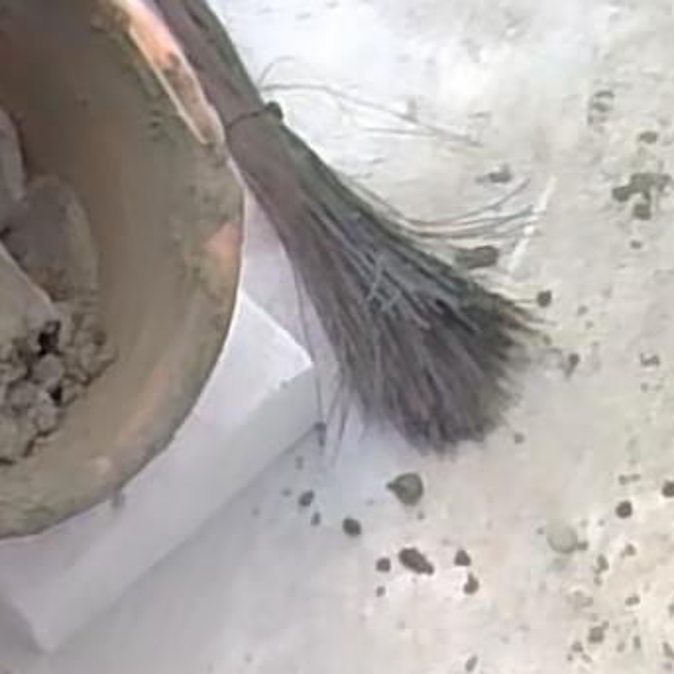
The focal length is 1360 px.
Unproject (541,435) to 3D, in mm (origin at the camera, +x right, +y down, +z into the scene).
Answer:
(114, 55, 777)

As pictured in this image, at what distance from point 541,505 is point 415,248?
0.529 ft

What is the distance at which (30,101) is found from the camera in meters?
0.66

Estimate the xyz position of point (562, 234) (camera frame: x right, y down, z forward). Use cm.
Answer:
(14.0, -6.4, 85.5)

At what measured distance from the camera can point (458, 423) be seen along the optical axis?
2.538 feet

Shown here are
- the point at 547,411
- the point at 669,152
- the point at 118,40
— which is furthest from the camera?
the point at 669,152

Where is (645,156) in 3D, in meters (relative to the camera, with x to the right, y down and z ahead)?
(0.197, -0.116, 0.880)

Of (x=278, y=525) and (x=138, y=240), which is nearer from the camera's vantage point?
(x=138, y=240)

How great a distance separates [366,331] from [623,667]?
0.22 meters

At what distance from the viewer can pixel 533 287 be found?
829mm

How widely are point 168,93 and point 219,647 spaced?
11.37 inches

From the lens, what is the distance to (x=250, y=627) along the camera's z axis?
0.72 meters

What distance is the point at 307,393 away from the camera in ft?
2.45

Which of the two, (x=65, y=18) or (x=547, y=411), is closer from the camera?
(x=65, y=18)

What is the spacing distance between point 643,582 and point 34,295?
34.7 centimetres

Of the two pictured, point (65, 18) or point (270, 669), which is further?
point (270, 669)

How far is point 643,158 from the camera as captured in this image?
0.88 m

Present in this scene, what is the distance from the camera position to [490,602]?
2.379ft

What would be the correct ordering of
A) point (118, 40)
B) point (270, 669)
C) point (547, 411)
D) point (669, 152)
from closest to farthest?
1. point (118, 40)
2. point (270, 669)
3. point (547, 411)
4. point (669, 152)

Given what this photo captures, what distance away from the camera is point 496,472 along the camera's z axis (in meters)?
0.77

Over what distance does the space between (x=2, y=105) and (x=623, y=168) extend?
0.41m

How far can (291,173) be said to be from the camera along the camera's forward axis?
823mm

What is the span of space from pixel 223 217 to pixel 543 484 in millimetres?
258
